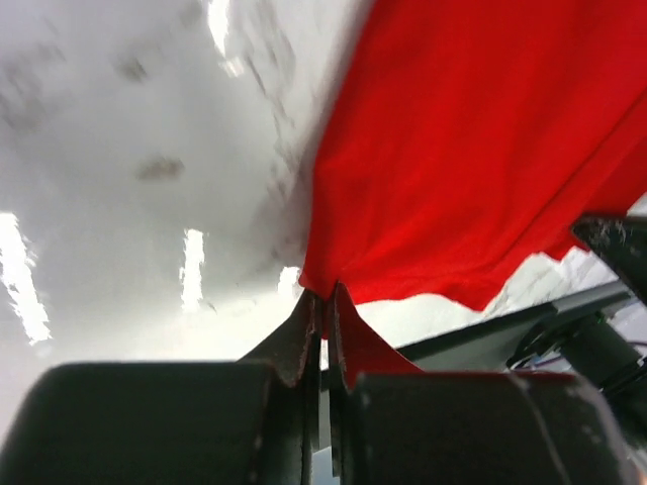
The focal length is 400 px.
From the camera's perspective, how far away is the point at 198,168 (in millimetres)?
101

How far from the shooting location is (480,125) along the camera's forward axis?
0.14 m

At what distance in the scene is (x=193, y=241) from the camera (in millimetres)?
118

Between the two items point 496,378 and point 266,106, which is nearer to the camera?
point 496,378

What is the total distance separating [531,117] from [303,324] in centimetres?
11.8

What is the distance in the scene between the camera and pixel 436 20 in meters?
0.10

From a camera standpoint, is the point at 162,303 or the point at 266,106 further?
the point at 162,303

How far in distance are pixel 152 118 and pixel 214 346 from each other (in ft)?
0.34

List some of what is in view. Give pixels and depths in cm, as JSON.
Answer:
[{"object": "red cloth", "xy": [475, 152], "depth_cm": 14.9}]

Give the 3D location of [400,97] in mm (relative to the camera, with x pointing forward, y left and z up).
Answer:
(113, -20, 42)

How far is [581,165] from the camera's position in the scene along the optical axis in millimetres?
192

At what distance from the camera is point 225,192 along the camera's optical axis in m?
0.11

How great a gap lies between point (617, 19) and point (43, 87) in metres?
0.17

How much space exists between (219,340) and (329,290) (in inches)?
2.14

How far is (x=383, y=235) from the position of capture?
15.5cm

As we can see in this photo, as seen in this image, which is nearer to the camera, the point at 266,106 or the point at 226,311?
the point at 266,106

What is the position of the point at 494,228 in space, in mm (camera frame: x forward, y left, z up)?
(194, -81, 8)

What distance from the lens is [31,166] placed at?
0.08 metres
